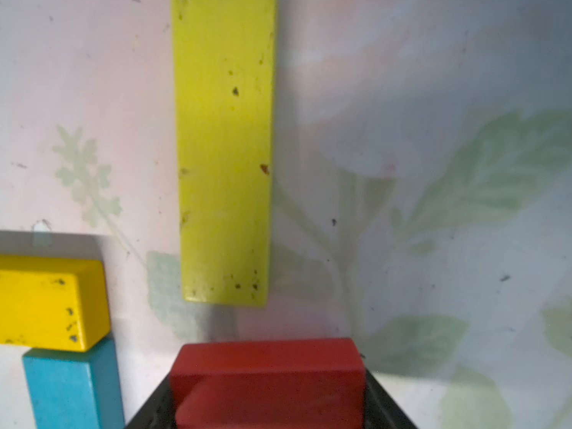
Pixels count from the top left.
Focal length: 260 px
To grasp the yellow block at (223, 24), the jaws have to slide left.
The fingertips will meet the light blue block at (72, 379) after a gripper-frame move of 73 millimetres to the left, 6 millimetres down and 2 millimetres forward.
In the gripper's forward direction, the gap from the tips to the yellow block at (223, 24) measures 23 millimetres.
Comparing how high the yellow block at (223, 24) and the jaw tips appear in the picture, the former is higher.
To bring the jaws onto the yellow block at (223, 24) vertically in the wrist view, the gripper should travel 102 millimetres up.
